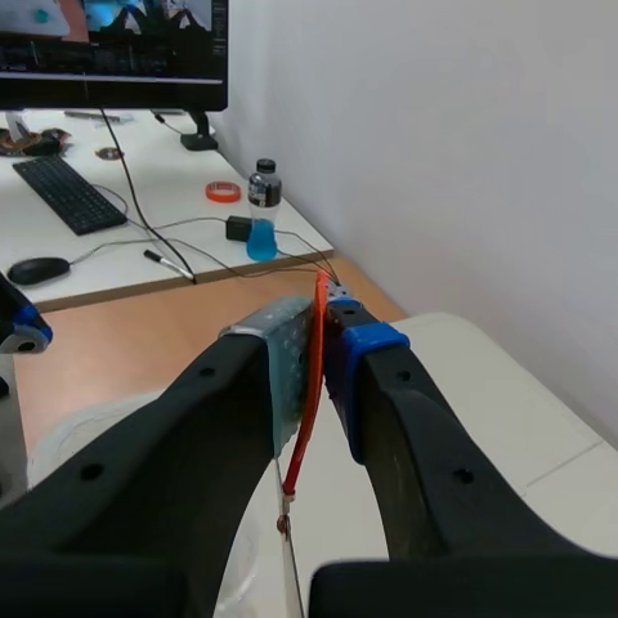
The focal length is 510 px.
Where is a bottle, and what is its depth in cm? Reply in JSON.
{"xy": [263, 186], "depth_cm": 102.0}
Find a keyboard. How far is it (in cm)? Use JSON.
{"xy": [59, 186], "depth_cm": 119.8}
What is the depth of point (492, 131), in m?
0.762
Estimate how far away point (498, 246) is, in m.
0.805
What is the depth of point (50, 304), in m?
0.903
